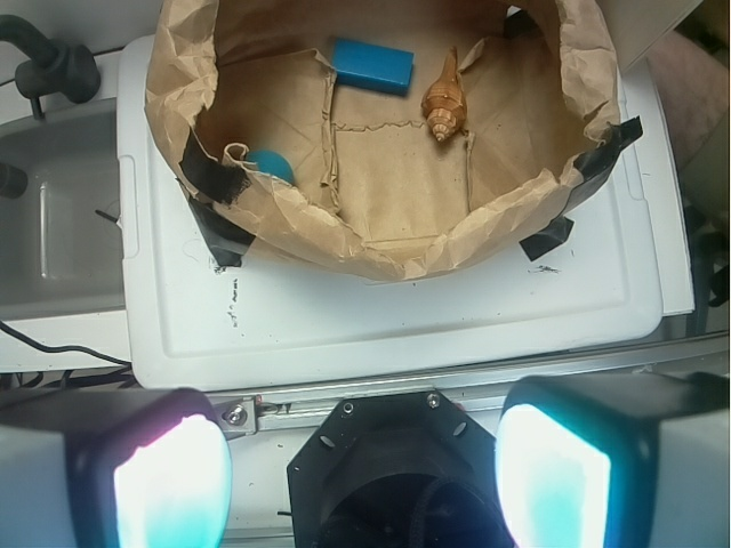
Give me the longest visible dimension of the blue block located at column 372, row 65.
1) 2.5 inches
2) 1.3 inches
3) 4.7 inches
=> 1)
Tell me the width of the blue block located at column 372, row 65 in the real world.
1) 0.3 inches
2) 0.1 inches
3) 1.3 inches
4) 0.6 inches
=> 3)
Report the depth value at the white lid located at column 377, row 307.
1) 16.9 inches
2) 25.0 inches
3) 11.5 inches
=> 3)
